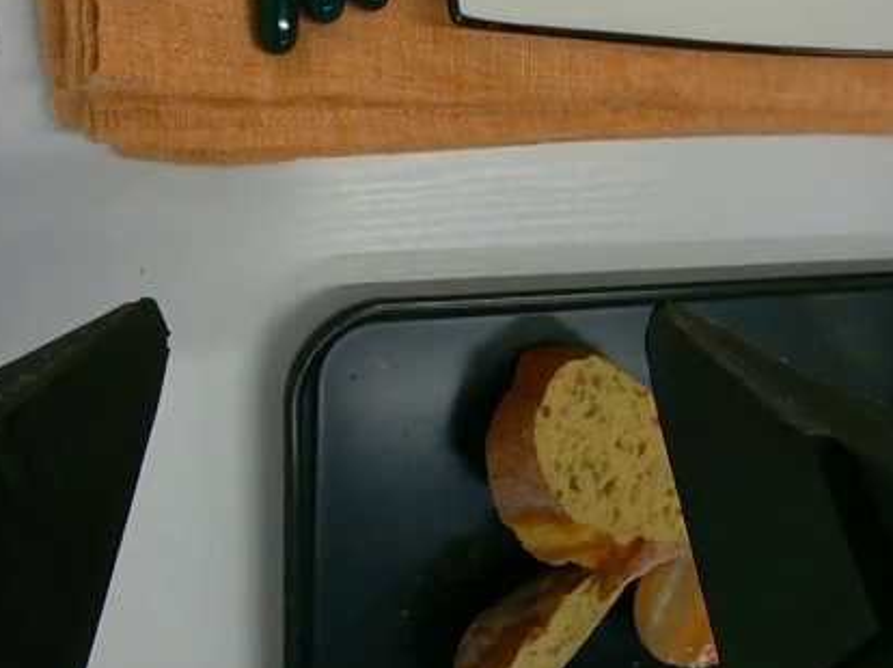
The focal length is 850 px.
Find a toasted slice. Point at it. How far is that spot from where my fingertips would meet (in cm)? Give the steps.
Where the fingertips would meet: pixel (403, 319), depth: about 14.9 cm
Toasted slice: pixel (579, 472), depth: about 32.5 cm
Forward = object depth - fingertip depth = 32.5 - 14.9 = 17.6 cm
Right of the fingertips: about 6.0 cm
Down from the fingertips: about 8.1 cm
Straight-line distance = sqrt(forward^2 + right^2 + down^2) = sqrt(17.6^2 + 6.0^2 + 8.1^2) = 20.3 cm
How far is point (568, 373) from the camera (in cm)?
33.1
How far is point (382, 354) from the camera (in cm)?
33.3
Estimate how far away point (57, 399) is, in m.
0.108
